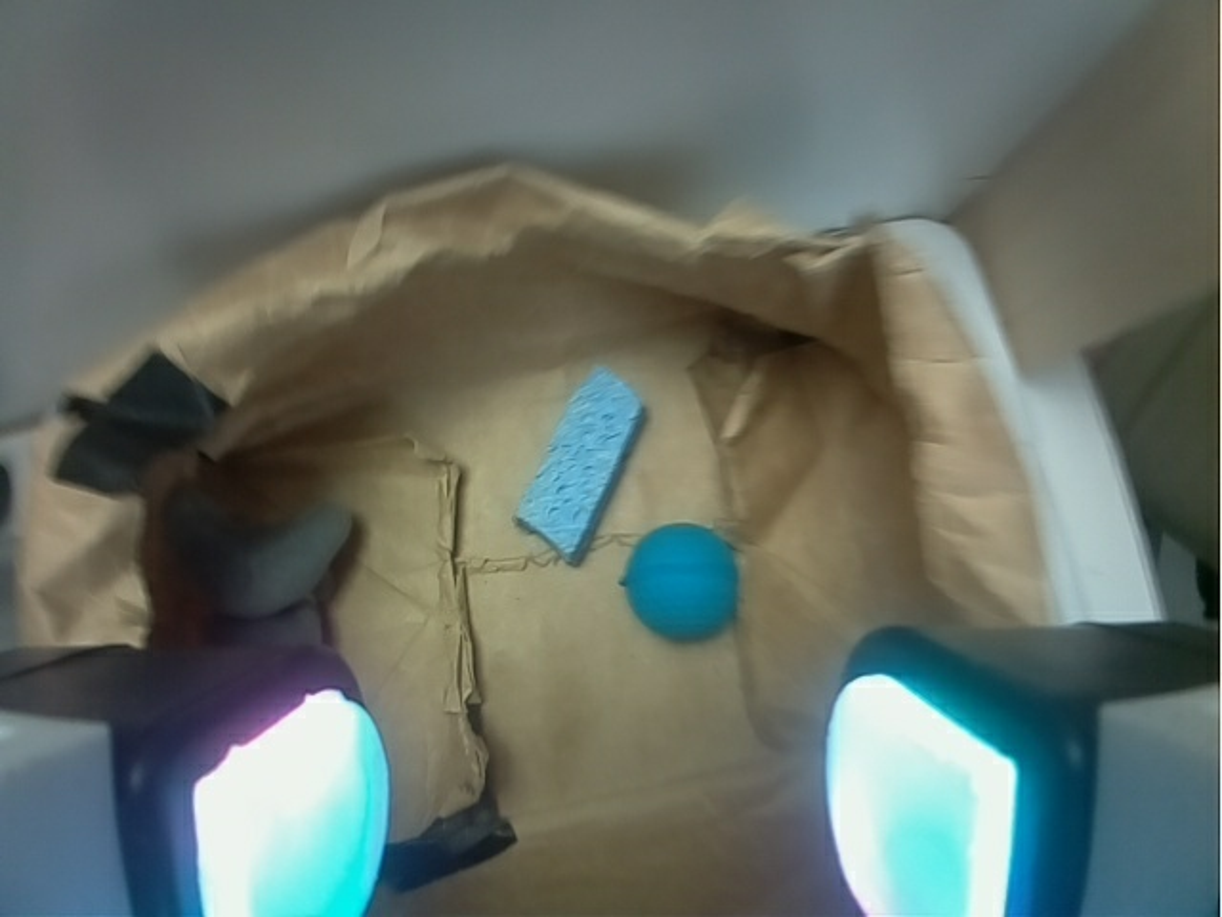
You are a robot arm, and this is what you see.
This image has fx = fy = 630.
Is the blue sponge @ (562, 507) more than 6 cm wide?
no
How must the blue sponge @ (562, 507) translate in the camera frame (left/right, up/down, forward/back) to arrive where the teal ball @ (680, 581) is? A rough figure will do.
right by 4 cm; down by 3 cm; back by 1 cm
